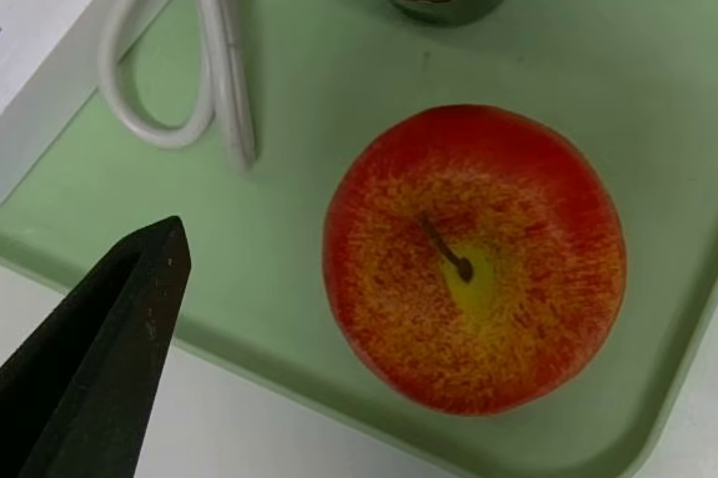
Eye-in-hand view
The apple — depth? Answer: approximately 194 millimetres
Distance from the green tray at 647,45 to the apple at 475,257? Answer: approximately 99 millimetres
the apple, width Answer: approximately 71 millimetres
